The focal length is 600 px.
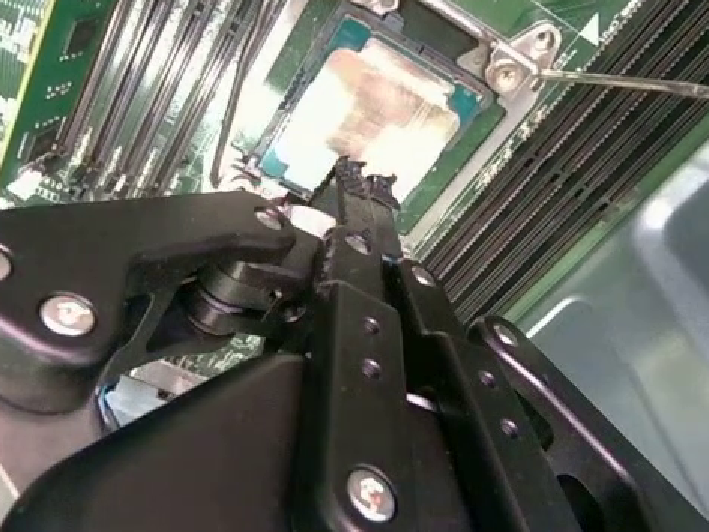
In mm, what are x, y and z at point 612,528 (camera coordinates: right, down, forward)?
(40, 41, 97)

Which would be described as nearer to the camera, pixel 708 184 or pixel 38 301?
pixel 38 301

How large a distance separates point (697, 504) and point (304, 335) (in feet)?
0.361

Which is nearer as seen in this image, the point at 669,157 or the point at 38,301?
the point at 38,301

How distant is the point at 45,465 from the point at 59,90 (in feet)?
0.394

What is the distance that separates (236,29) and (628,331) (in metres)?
0.143

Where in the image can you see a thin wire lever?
(658, 83)

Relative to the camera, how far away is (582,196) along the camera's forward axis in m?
0.191

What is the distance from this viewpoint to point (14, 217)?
0.244 feet

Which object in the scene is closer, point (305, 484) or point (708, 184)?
point (305, 484)

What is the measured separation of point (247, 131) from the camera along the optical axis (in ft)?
0.575

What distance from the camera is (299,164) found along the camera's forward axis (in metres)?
0.177

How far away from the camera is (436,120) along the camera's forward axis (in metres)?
0.169

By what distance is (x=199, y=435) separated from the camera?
2.60 inches

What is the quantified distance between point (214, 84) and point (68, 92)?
0.040 meters

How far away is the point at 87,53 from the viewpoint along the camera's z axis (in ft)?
0.497

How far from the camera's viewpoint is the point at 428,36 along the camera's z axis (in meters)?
0.161

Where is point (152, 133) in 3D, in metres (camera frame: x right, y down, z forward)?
(-0.061, -0.040, 0.174)
